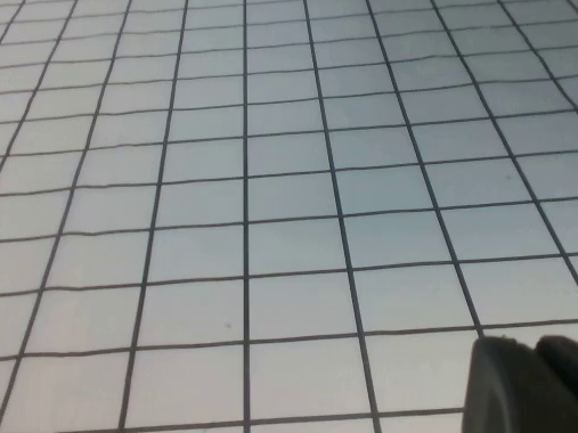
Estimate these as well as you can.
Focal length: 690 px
depth from camera for the surface at x=535, y=291
A. 0.28m
B. 0.52m
=> A
Say the depth of the surface at x=531, y=387.
A. 0.21m
B. 0.10m
=> B
From this vantage point, how far off is the surface at x=251, y=234?
A. 0.31m
B. 0.54m
=> A
Find the depth of the surface at x=46, y=394.
A. 0.45m
B. 0.25m
=> B
Quick one: depth of the surface at x=531, y=156?
A. 1.08m
B. 0.35m
C. 0.61m
=> B
Quick one: depth of the surface at x=572, y=261?
A. 0.29m
B. 0.62m
=> A
How far from the camera would you say the surface at x=229, y=62 is?
A. 0.29m
B. 0.45m
=> B
